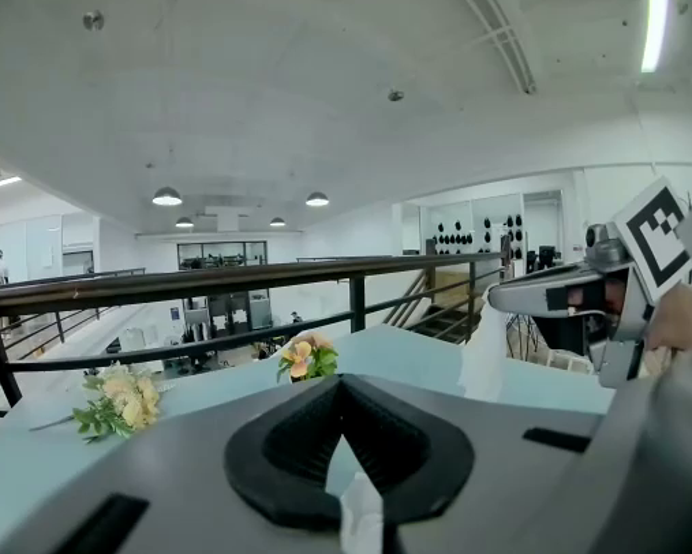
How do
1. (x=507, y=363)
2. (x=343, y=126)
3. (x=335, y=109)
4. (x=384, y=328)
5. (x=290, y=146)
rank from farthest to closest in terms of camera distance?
(x=290, y=146) > (x=343, y=126) > (x=335, y=109) > (x=384, y=328) > (x=507, y=363)

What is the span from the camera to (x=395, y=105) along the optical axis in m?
2.81

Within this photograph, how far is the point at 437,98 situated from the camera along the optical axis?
8.249 ft

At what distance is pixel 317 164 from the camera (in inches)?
177.95

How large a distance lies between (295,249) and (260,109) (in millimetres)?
4526

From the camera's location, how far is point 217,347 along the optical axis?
0.56 meters

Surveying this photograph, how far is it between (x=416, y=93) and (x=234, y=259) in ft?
20.27

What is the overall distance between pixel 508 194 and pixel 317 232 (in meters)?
5.18

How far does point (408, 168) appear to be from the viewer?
3.70m

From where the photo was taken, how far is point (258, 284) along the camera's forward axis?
24.10 inches

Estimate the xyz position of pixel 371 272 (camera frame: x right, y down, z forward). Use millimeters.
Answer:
(113, -20, 892)

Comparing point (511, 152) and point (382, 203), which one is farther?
point (382, 203)

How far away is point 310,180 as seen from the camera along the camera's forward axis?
5274 mm

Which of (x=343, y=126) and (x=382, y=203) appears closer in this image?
(x=343, y=126)

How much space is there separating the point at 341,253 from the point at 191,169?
4258 millimetres

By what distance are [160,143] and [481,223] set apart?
646.1 cm

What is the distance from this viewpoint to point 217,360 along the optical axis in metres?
5.28

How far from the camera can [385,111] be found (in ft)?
9.71

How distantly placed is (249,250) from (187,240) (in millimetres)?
1891

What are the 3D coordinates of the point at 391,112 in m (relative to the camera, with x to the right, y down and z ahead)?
(0.820, -2.887, 2.996)

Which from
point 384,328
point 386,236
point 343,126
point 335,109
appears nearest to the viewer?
point 384,328

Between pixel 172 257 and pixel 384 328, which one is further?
pixel 172 257

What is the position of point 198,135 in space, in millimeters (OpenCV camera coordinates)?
(-2561, -2471, 2661)
